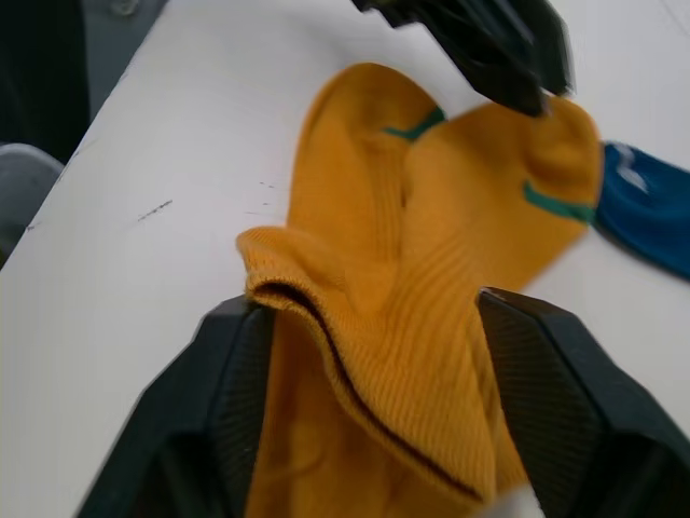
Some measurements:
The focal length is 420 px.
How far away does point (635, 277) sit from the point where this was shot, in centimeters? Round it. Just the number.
18
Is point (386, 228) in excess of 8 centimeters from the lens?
yes
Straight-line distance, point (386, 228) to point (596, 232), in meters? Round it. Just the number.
0.10
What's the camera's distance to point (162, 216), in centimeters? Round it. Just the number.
17
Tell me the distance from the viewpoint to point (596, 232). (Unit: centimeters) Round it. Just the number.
20
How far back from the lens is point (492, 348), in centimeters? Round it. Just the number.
9
